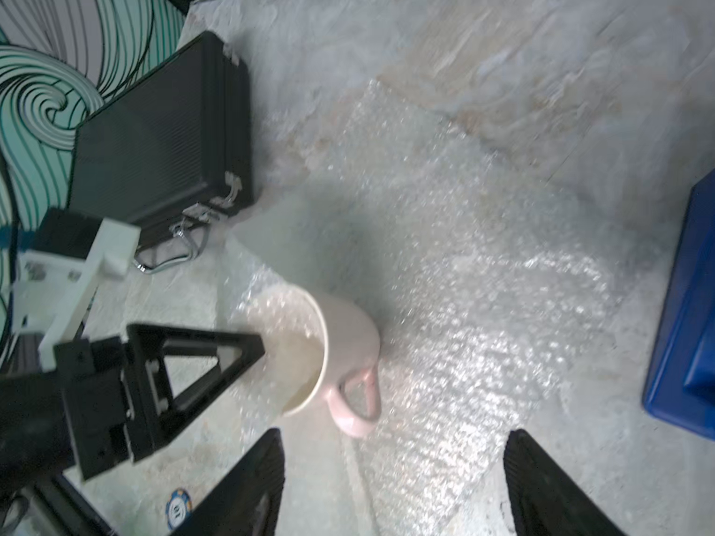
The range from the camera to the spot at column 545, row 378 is 22 centimetres.
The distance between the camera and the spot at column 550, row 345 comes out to 23 centimetres.
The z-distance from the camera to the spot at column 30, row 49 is 49 centimetres.
